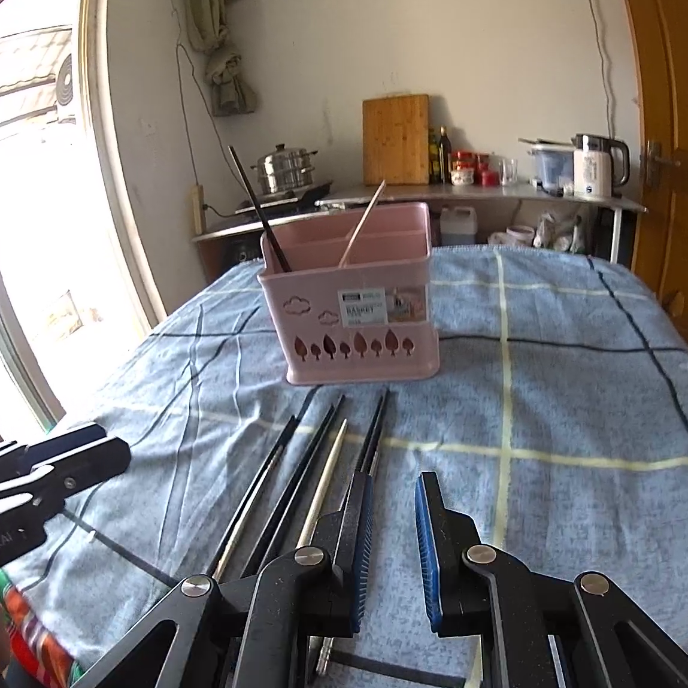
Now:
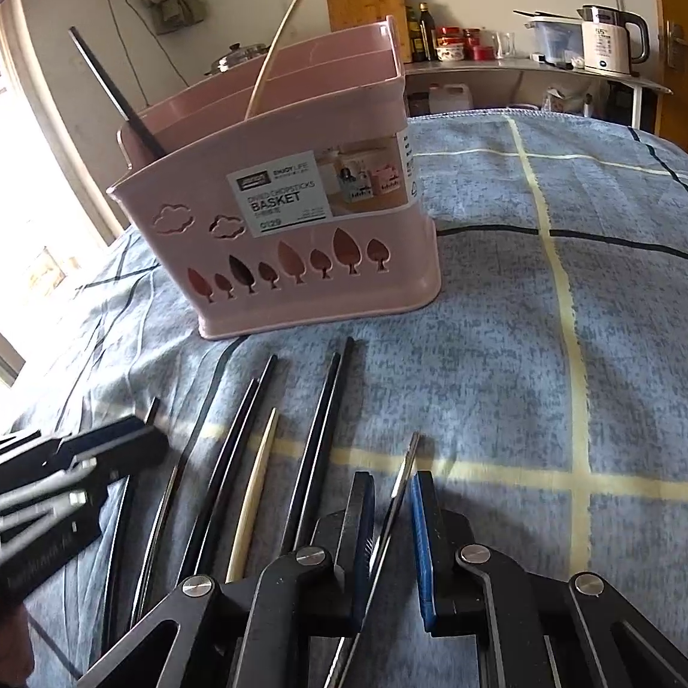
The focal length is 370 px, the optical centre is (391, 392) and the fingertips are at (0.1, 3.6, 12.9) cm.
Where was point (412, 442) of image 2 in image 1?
[422, 435]
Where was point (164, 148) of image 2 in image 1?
[287, 259]
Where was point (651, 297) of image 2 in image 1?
[561, 372]
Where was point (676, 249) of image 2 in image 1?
[590, 346]
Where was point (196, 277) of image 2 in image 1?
[299, 343]
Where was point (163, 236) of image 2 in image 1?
[288, 315]
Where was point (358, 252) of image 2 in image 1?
[397, 344]
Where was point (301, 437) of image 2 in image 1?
[361, 433]
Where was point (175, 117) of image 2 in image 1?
[293, 241]
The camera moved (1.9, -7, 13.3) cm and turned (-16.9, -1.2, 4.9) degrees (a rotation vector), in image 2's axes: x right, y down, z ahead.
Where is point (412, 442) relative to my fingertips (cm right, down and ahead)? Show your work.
In image 1: (422, 435)
Lens distortion: small
With the camera's turn undone = (422, 435) rotated by (16.9, 1.2, -4.9) degrees = (429, 322)
Parallax in y = 322 − 442 = -120 px
Pixels from centre = 322 − 392 = -70 px
Depth = (focal length × move down − pixels from centre × move ahead) ÷ parallax = (370 × (-7) − (-70) × 13.3) ÷ (-120) = (-2590 − (-931)) ÷ (-120) = -1659 ÷ (-120) = 13.8 cm
Right of the camera = (x − centre x) × depth ÷ focal length = (412 − 391) × 13.8 ÷ 370 = 0.8 cm
Down from the camera = (y − centre y) × depth ÷ focal length = (442 − 392) × 13.8 ÷ 370 = 1.9 cm
Offset = (right, down, depth) − fingertips = (0.8, 1.9, 13.8) − (0.1, 3.6, 12.9) = (0.7, -1.7, 0.9) cm
Is that point where the fingertips would close? maybe
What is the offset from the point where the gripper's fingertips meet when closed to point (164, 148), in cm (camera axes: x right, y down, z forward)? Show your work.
In image 1: (287, 259)
Lens distortion: too large to triangulate
Depth by eye ≈ 14.0 cm
Right of the camera ≈ -12.4 cm
Down from the camera ≈ -13.4 cm
Offset = (right, down, depth) − fingertips = (-12.4, -13.4, 14.0) − (0.1, 3.6, 12.9) = (-12.5, -17.0, 1.1) cm
Is that point where the fingertips would close? no
